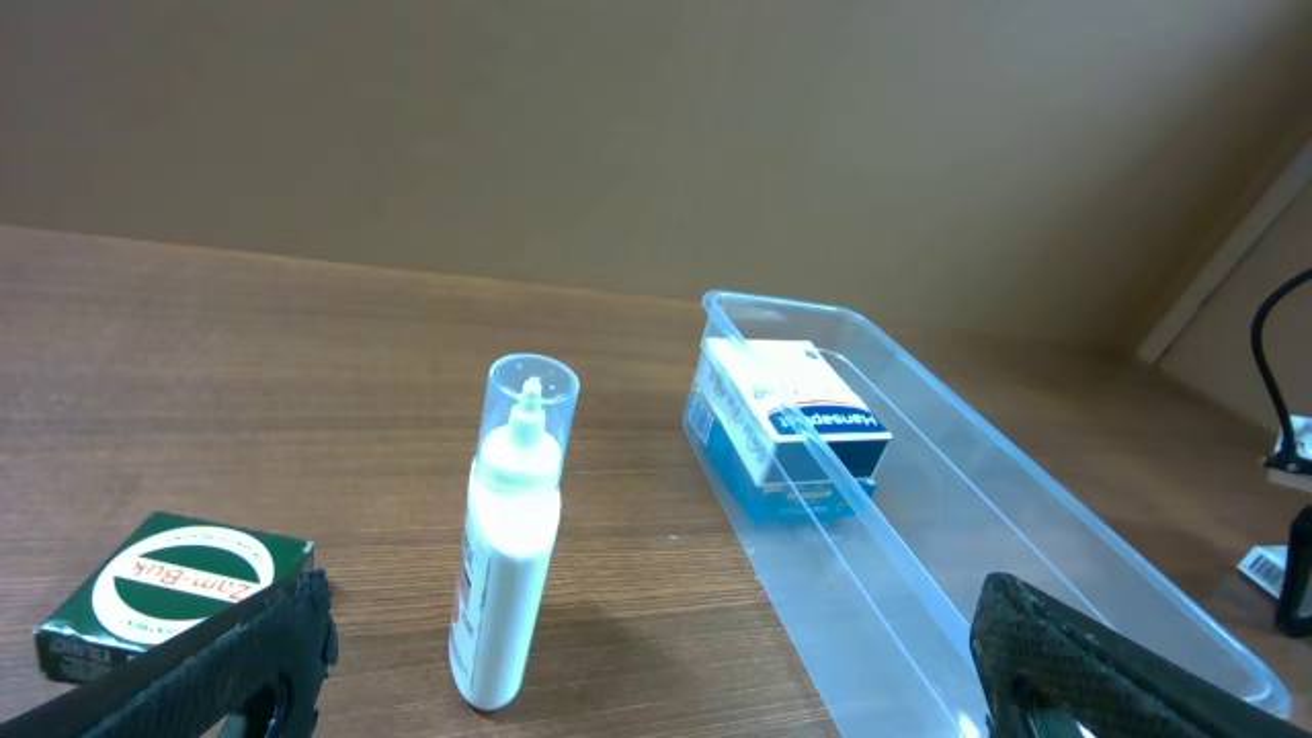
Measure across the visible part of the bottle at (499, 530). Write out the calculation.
Actual span ≈ 2.9 cm
Opposite edges: (466, 526), (553, 539)
Span in the image = √((553 − 466)² + (539 − 526)²) = 88 px
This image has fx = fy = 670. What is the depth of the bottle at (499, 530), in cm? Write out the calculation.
Distance = focal length × actual span ÷ span in the image = 670 × 2.9 ÷ 88 = 22.1 cm
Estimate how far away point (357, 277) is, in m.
0.547
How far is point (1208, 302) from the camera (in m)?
0.885
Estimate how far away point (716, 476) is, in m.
0.421
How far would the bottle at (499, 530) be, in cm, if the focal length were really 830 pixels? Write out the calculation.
Distance = focal length × actual span ÷ span in the image = 830 × 2.9 ÷ 88 = 27.4 cm
